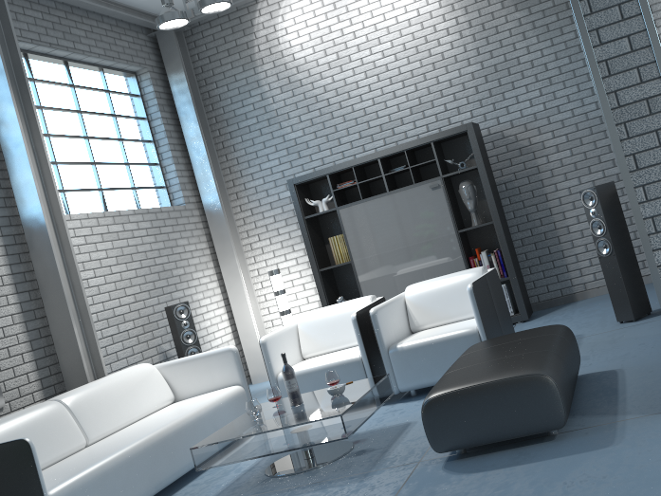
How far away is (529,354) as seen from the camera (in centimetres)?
417

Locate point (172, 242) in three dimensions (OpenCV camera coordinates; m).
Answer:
(-1.56, -0.06, 8.44)

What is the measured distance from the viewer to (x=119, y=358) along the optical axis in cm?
721

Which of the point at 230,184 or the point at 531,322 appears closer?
the point at 531,322

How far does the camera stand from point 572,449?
3.63 meters

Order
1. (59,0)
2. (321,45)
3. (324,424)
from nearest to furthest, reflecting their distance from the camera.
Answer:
(324,424) < (59,0) < (321,45)

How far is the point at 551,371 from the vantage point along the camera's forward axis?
151 inches

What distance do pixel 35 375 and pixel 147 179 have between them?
2925 mm

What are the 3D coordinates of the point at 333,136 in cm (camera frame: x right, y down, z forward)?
(3, -117, 878)

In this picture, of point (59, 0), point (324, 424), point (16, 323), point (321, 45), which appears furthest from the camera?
point (321, 45)

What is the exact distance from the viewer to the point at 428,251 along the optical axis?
26.1 feet

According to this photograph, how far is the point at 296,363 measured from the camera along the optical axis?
6475mm

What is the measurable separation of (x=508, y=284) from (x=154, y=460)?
4250 millimetres

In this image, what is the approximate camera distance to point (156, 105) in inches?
350

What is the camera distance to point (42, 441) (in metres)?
5.02

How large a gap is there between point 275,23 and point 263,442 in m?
5.35

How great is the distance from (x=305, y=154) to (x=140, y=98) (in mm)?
1819

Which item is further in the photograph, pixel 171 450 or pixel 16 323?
pixel 16 323

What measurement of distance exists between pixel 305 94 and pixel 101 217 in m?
2.59

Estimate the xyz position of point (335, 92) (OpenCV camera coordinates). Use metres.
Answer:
(0.05, -1.63, 8.73)

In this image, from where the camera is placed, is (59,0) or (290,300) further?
(290,300)

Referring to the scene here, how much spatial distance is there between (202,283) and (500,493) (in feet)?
19.1

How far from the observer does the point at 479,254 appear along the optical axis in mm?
7841
